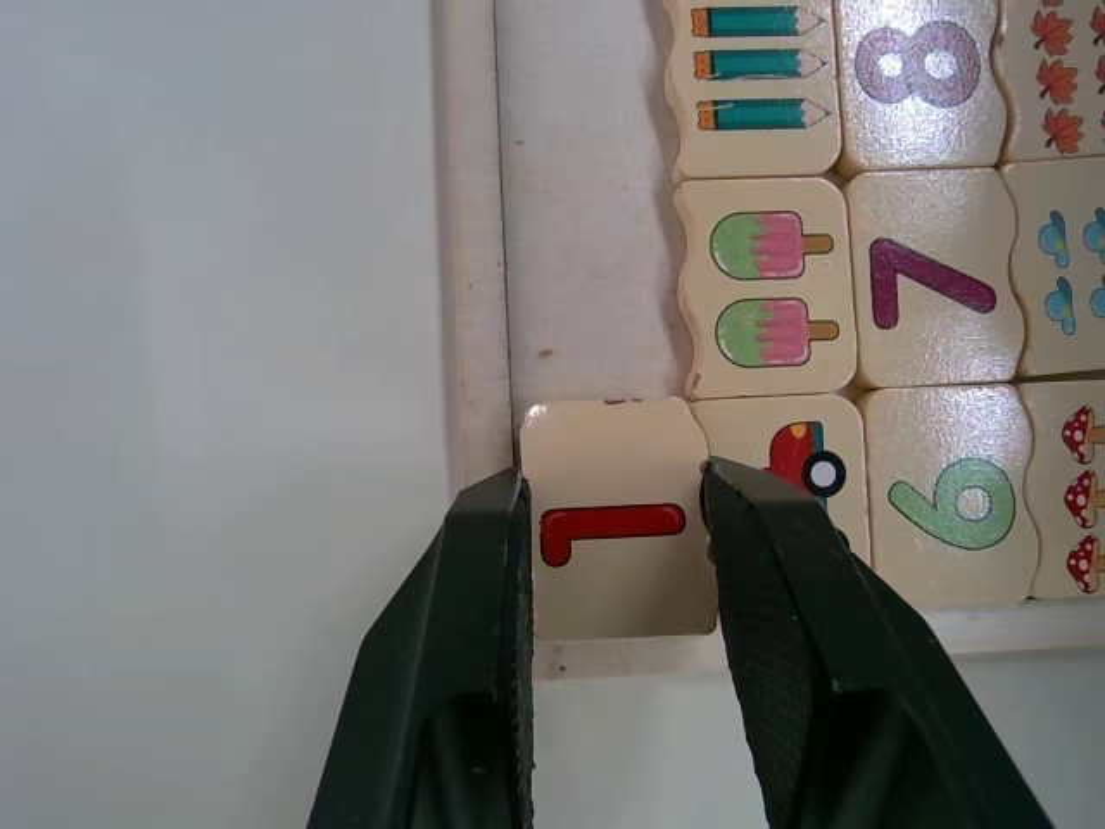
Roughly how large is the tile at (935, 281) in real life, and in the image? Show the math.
Real size ≈ 3.5 cm
Opposite edges: (927, 172), (943, 384)
Apparent size = √((943 − 927)² + (384 − 172)²) = 213 px
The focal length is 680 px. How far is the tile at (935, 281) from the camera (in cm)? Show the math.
Depth = focal length × real size / apparent size = 680 × 3.5 / 213 = 11.2 cm
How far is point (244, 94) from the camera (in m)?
0.109
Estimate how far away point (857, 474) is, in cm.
11.1
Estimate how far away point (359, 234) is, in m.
0.109
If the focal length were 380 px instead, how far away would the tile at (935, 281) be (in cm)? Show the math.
Depth = focal length × real size / apparent size = 380 × 3.5 / 213 = 6.2 cm
